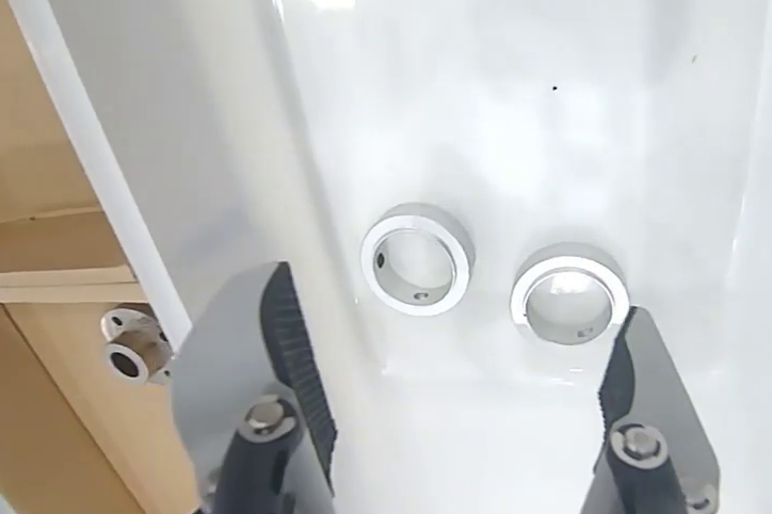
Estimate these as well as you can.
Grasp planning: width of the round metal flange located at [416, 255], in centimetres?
4.8 cm
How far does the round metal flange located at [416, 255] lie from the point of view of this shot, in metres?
0.230 m
